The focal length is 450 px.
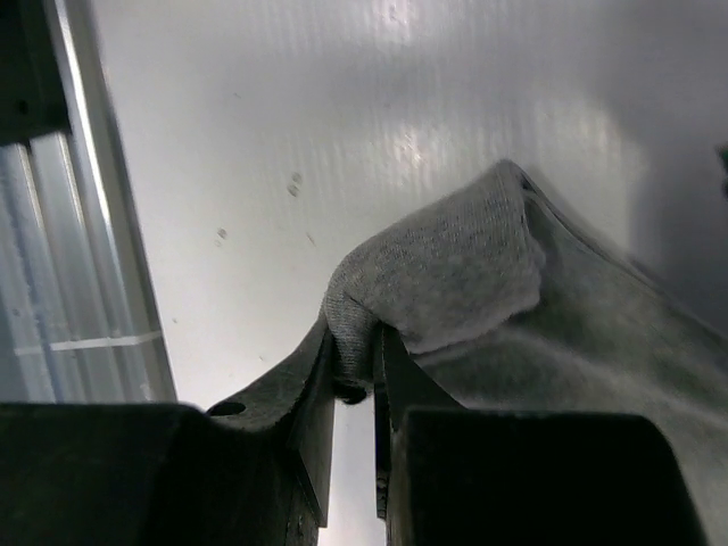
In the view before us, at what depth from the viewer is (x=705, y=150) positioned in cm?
12.2

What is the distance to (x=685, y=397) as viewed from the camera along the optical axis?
132mm

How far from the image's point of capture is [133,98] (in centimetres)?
19.2

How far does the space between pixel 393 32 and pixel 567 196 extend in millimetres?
78

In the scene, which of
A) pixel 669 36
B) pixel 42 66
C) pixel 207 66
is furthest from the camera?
pixel 42 66

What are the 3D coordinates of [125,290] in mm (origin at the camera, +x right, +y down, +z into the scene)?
(-118, 9, 212)

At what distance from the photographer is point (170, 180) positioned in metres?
0.19

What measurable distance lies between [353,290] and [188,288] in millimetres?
108

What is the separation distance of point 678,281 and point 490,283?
0.06m

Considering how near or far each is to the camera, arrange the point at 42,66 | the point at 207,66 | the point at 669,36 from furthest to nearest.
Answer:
the point at 42,66 > the point at 207,66 > the point at 669,36

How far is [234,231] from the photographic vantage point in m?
0.18

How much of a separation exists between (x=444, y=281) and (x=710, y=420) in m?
0.09

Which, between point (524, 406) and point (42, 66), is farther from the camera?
point (42, 66)

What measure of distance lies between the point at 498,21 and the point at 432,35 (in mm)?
21

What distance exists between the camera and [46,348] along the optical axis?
0.781ft

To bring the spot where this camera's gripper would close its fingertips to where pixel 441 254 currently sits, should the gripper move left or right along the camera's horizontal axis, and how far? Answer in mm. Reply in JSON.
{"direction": "right", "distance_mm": 25}

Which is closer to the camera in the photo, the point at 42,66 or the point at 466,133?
the point at 466,133

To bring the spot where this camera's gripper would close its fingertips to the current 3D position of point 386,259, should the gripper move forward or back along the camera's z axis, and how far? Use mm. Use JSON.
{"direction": "back", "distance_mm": 23}

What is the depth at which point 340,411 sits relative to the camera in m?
0.18

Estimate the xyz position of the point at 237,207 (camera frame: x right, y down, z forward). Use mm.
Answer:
(-56, -26, 183)

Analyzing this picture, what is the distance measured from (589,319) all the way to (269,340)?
0.12 meters

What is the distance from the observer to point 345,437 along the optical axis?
0.602 feet

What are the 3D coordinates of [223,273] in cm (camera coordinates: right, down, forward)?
(-6.4, 0.1, 19.1)

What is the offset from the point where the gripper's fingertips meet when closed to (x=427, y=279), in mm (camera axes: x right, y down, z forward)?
(21, -16, -22)

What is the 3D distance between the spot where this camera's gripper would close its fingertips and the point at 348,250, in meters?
0.03

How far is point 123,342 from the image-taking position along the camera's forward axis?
0.22 meters

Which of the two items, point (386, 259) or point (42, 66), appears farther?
point (42, 66)
